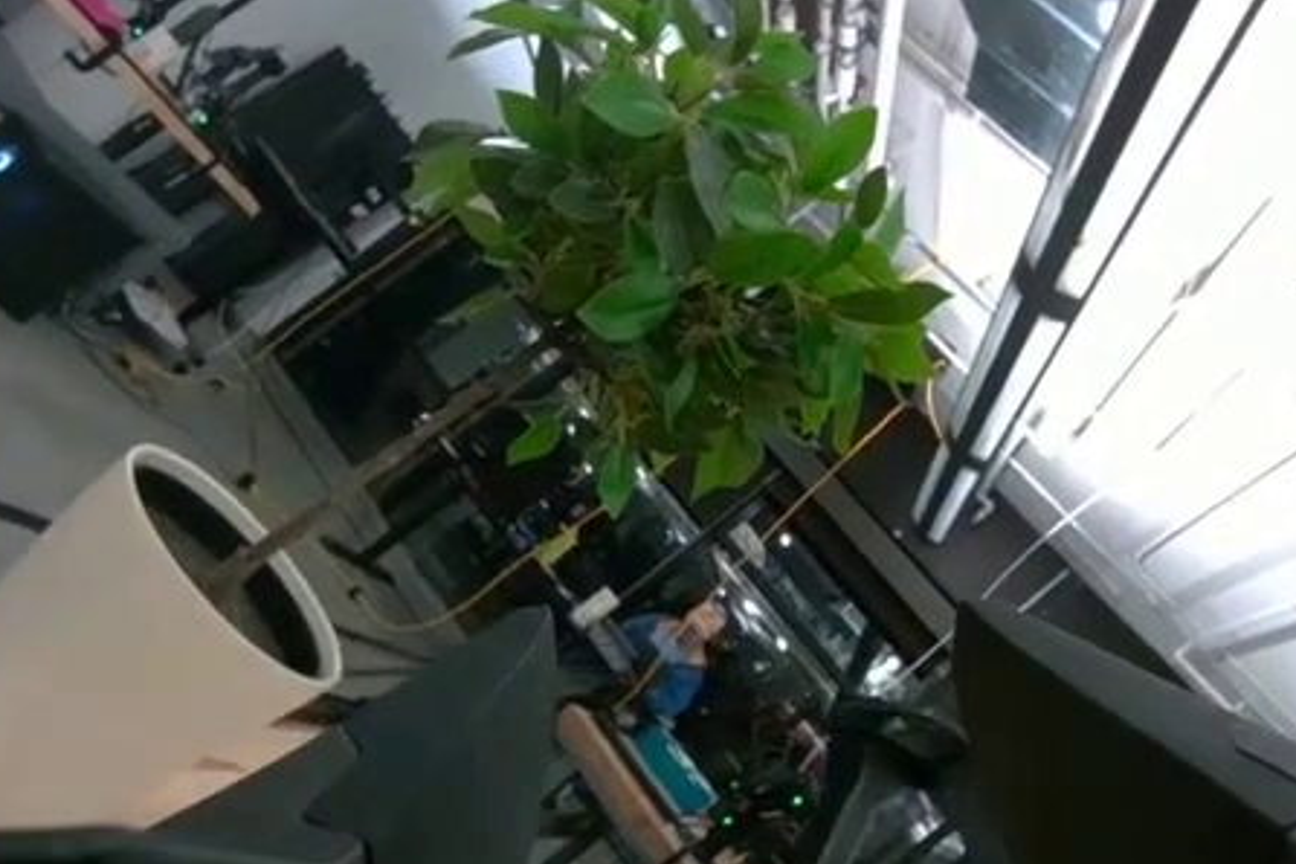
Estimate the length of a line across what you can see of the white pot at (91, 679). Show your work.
Real size ~ 10.5 cm
Edge pixels: (7, 574), (179, 770)
Size in pixels = sqrt((179 - 7)**2 + (770 - 574)**2) = 261 px
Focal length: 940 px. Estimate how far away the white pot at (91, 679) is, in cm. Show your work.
Distance from the camera = focal length * real size / size in pixels = 940 * 10.5 / 261 = 37.8 cm
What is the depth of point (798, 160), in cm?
36.7
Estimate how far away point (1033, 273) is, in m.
2.897
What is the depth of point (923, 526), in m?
4.643
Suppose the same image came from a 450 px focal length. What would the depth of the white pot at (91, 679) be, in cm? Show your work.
Distance from the camera = focal length * real size / size in pixels = 450 * 10.5 / 261 = 18.1 cm
